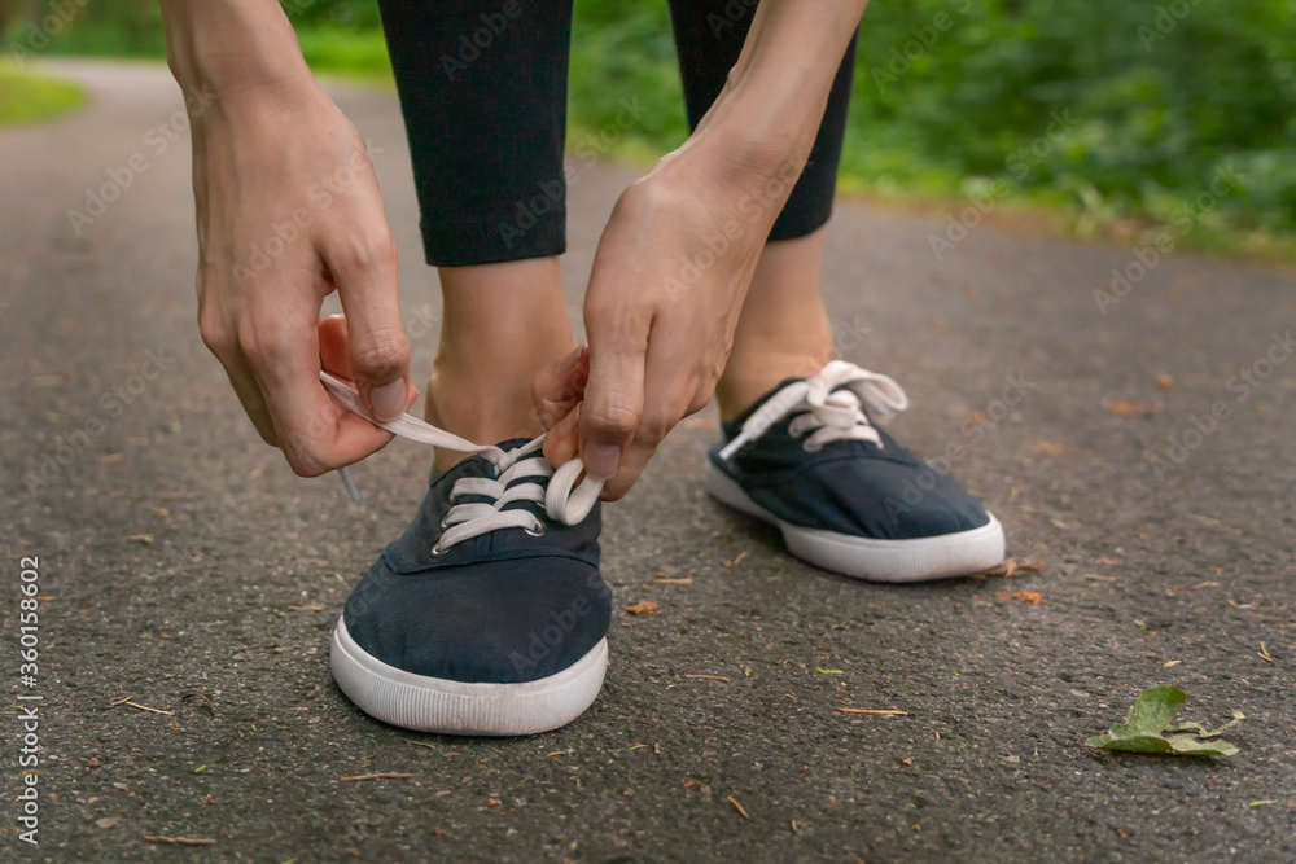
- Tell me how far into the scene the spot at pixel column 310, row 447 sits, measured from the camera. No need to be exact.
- Roughly 49 cm.
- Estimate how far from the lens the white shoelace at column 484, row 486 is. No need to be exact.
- Around 57 cm.
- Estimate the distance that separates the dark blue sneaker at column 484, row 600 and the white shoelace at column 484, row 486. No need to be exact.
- About 5 cm, straight-line.
